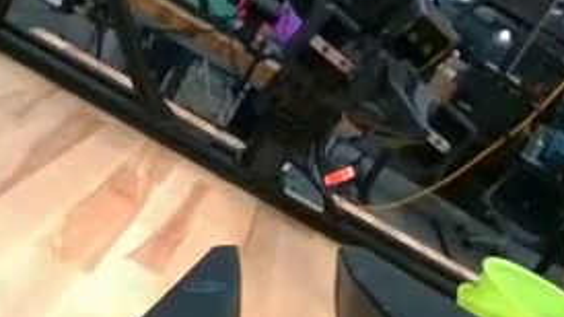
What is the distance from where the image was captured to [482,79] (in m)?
4.64

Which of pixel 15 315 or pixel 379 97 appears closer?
pixel 15 315

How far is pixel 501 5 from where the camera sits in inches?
180.76

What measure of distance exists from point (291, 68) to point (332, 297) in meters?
0.22

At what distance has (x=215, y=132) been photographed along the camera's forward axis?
0.83m

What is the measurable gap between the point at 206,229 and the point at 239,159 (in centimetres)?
19.0

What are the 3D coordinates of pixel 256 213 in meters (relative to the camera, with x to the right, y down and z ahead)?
(-0.029, 0.059, 0.721)

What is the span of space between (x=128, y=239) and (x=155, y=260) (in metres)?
0.03

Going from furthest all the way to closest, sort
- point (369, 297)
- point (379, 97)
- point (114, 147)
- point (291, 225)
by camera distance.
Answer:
point (291, 225)
point (114, 147)
point (379, 97)
point (369, 297)

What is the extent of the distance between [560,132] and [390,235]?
4116 millimetres

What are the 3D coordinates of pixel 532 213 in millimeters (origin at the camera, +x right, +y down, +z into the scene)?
(1702, 375, 4682)

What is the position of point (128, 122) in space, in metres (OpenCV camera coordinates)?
(-0.178, -0.041, 0.763)

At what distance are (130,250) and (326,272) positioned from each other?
0.786 ft

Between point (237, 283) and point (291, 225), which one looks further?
point (291, 225)

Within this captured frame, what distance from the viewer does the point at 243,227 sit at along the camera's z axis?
2.185 feet

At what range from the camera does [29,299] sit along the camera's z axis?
1.261 feet

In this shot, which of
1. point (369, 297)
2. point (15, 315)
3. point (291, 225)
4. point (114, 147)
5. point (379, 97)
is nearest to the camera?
point (369, 297)

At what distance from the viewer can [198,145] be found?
77.3 centimetres

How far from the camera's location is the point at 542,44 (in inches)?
180.03

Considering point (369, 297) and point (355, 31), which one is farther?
point (355, 31)

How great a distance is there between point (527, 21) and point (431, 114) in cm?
434.2

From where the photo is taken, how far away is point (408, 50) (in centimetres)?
60.0

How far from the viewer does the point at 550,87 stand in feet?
15.07
